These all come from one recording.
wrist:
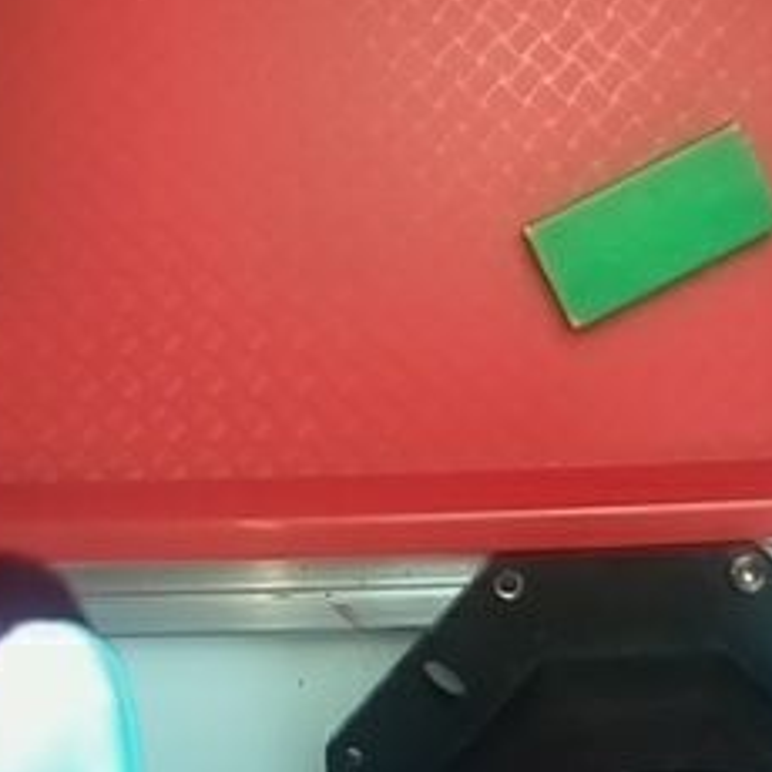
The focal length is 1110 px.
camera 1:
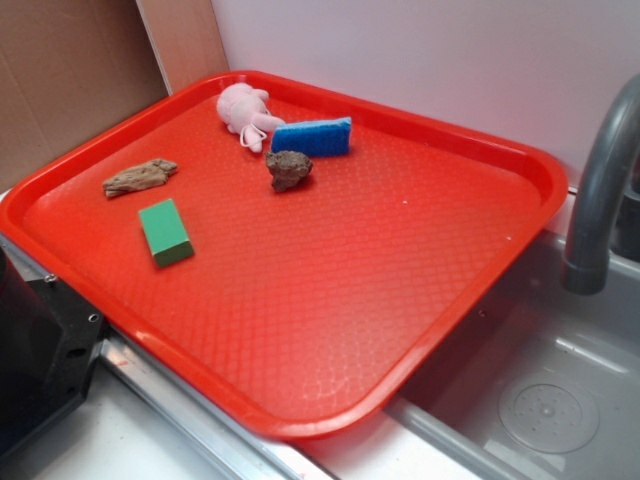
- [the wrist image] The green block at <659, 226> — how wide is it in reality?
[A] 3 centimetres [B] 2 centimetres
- A
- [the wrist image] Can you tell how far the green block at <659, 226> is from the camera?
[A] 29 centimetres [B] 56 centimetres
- A
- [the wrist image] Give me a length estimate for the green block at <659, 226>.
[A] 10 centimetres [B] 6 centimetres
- B
